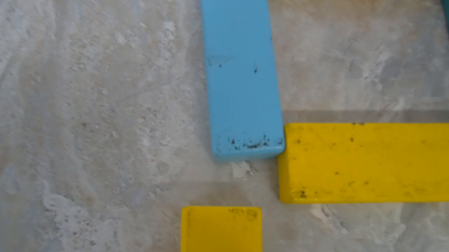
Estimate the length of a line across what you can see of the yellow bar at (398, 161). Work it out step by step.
Real size ≈ 2.9 cm
Opposite edges: (398, 123), (398, 202)
Size in pixels = 202 - 123 = 79 px
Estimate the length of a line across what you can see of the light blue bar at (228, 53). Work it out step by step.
Real size ≈ 2.9 cm
Opposite edges: (204, 56), (273, 50)
Size in pixels = √((273 - 204)² + (56 - 50)²) = 69 px
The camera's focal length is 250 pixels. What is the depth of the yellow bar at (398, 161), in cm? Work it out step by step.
Distance = focal length · real size / size in pixels = 250 · 2.9 / 79 = 9.2 cm
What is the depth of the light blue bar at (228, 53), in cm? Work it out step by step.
Distance = focal length · real size / size in pixels = 250 · 2.9 / 69 = 10.5 cm
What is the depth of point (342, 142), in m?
0.10
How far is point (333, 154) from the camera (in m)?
0.10
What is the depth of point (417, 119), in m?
0.11
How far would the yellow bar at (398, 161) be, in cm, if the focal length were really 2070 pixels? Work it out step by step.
Distance = focal length · real size / size in pixels = 2070 · 2.9 / 79 = 76.0 cm
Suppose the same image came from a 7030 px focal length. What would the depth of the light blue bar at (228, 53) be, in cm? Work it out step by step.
Distance = focal length · real size / size in pixels = 7030 · 2.9 / 69 = 295.5 cm
